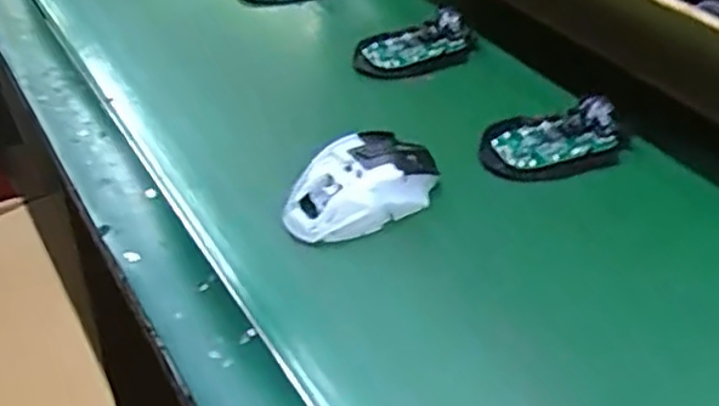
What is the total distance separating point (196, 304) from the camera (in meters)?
0.47

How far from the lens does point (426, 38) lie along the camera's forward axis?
2.259 ft

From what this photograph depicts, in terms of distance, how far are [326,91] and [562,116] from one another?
0.55 metres

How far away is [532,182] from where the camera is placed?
1.832 feet

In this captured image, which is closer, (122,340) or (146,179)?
(146,179)

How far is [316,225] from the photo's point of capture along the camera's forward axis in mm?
507

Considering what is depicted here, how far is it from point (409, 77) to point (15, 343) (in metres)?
0.42

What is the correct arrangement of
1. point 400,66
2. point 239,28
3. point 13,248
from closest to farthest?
point 400,66 < point 13,248 < point 239,28

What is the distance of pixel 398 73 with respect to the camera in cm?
65.9

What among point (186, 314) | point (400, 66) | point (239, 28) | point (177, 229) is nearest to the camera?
point (186, 314)

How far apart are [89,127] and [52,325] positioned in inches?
7.79

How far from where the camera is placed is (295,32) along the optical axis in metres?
1.01

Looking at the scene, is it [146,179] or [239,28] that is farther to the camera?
[239,28]

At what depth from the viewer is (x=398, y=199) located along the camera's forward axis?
1.698ft

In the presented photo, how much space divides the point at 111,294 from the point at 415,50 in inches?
14.62

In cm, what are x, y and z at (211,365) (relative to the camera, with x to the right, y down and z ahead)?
(-8.4, 9.2, 43.8)

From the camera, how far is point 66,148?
60.8 cm

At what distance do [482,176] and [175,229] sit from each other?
0.22 metres

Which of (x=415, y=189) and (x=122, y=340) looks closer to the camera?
(x=415, y=189)

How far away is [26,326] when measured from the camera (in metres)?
0.70

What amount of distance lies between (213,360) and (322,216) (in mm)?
120

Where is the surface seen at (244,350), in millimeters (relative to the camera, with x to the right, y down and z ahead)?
(-66, 84, 443)

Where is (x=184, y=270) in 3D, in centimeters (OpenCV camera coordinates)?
(-11.1, 4.3, 49.0)
